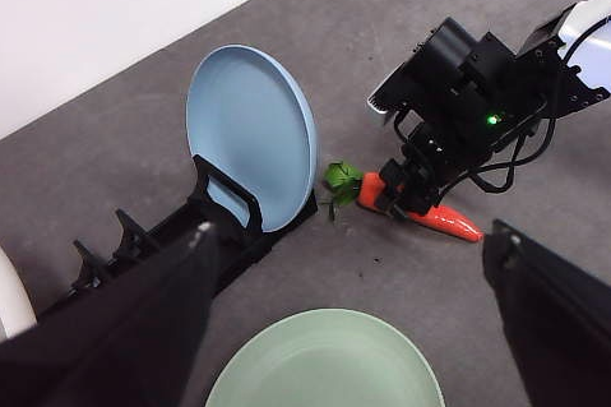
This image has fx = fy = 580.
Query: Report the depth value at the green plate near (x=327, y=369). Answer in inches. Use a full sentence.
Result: In this image, the depth of the green plate near (x=327, y=369) is roughly 20.2 in.
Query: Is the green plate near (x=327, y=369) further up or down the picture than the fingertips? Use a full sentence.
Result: In the picture, the green plate near (x=327, y=369) appears further down.
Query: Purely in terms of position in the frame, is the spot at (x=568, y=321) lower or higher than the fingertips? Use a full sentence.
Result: The spot at (x=568, y=321) is lower in the frame.
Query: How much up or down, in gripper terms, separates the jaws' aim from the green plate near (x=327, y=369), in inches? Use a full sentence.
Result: Seen from the wrist camera, the green plate near (x=327, y=369) sits off the gripper axis vertically, at 12.2 in down.
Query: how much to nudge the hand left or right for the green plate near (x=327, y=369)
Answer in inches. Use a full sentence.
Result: For the fingers to line up with the green plate near (x=327, y=369), the hand should shift 0.9 in to the left.
